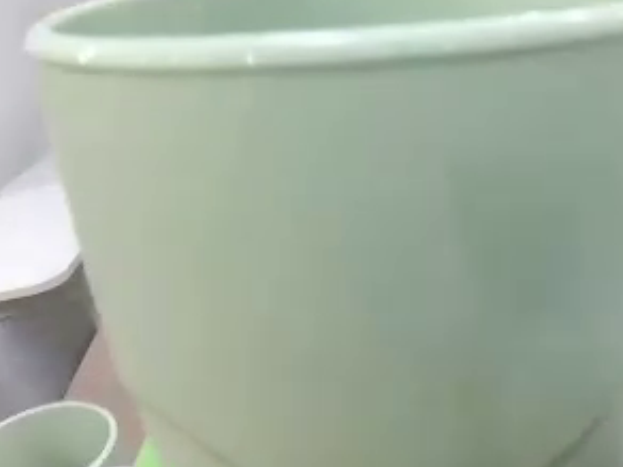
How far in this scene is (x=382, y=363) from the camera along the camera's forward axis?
68mm

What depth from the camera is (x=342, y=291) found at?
65 millimetres

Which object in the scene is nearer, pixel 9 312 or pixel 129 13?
pixel 129 13

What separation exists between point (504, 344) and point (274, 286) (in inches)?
0.84

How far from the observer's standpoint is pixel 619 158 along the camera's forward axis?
0.209 ft

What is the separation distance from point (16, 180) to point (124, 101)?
260.6 centimetres

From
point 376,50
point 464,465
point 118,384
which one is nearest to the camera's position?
point 376,50

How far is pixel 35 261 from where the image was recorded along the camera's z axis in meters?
1.204

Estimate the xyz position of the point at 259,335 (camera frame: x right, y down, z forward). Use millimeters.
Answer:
(-5, 9, 69)

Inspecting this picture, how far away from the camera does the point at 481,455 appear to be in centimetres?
7.5

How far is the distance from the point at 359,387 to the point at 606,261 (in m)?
0.026

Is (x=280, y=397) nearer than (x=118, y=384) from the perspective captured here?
Yes

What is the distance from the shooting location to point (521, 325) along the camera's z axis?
6.8 cm

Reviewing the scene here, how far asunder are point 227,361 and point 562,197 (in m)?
0.034

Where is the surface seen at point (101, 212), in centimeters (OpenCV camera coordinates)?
(-2.0, -0.2, 7.3)

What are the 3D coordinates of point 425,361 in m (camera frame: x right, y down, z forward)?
(0.010, 0.012, 0.068)

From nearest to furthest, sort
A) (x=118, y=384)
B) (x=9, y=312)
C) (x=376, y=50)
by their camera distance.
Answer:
(x=376, y=50), (x=118, y=384), (x=9, y=312)

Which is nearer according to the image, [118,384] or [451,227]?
[451,227]

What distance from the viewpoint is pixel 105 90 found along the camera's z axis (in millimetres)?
64

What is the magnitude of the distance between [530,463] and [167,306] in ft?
0.134

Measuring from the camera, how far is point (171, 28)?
104 millimetres

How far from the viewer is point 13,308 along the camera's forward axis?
1.136 metres
